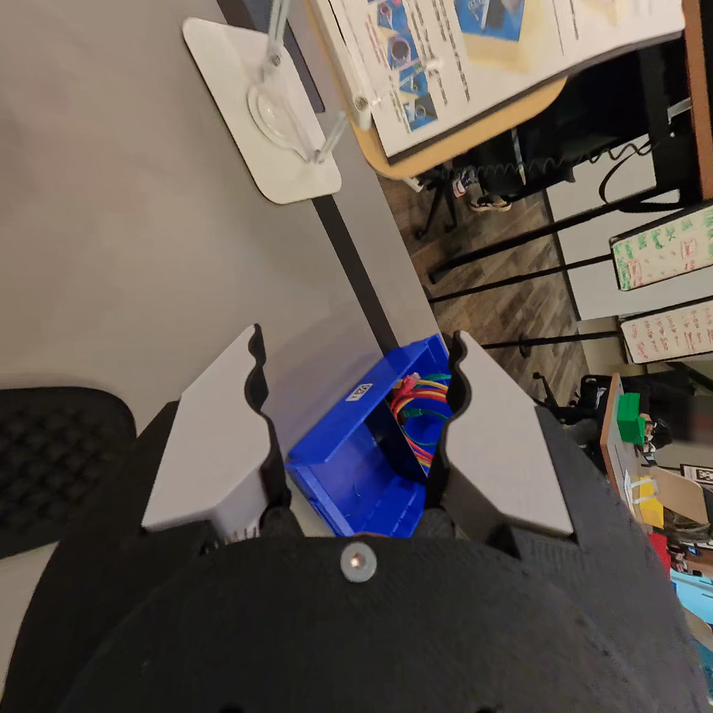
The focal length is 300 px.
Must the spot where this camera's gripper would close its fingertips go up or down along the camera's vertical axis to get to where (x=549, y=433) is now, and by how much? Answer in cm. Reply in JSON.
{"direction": "down", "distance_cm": 3.5}

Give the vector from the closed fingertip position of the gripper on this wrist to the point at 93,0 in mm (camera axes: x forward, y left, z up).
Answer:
(156, 272, 352)

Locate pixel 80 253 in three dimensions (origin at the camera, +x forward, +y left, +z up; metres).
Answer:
(0.284, 0.262, 0.098)

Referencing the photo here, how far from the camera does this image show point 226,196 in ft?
1.250

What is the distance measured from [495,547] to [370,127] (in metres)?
0.388

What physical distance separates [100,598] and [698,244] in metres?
1.582

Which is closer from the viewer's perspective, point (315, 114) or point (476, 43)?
point (476, 43)

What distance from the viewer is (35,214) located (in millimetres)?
266

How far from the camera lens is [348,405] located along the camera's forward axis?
43.0 cm

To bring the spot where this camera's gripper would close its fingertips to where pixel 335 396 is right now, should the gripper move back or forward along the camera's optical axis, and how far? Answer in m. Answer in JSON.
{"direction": "forward", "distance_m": 0.312}

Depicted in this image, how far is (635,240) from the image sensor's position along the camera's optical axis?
1039 millimetres

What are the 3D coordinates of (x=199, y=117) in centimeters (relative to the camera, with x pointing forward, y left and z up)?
(36.8, 19.3, 29.4)

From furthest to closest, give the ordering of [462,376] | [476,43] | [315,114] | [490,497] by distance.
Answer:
[315,114] > [476,43] > [462,376] > [490,497]

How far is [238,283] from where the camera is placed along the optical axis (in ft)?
1.252

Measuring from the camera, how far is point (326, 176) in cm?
48.9

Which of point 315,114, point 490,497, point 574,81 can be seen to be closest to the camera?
point 490,497

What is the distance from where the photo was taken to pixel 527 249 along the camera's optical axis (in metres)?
3.226

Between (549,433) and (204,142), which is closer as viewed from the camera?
(549,433)

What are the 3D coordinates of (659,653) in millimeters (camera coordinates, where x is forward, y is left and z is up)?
(44, -44, -43)

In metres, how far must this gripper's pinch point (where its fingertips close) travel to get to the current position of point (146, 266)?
0.290

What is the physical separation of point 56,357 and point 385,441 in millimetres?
408

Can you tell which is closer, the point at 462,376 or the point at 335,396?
the point at 462,376

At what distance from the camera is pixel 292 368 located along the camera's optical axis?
1.378 feet

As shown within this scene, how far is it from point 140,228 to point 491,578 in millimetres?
407

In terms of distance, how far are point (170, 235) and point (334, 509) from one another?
0.380 meters

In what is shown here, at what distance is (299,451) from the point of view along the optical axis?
0.387 metres

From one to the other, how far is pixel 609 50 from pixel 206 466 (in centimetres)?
52.4
